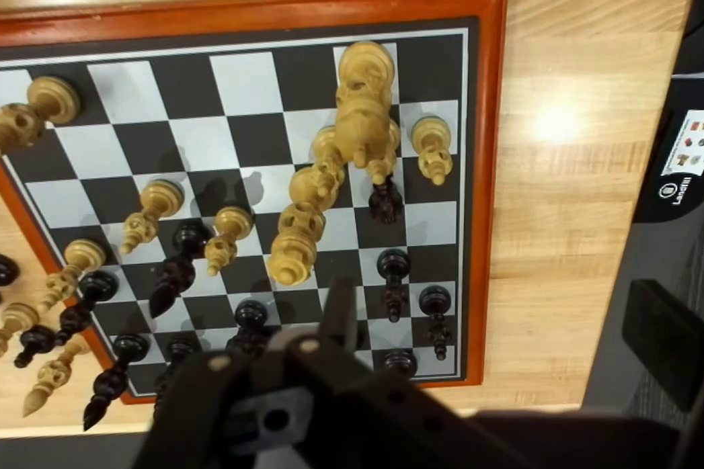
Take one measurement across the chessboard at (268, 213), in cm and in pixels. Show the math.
Physical size ≈ 35.3 cm
Edge pixels: (23, 229), (473, 200)
Size in the image = √((473 − 23)² + (229 − 200)²) = 451 px
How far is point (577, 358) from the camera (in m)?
0.507
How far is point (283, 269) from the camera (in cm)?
28.2
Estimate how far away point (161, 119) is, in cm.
33.8
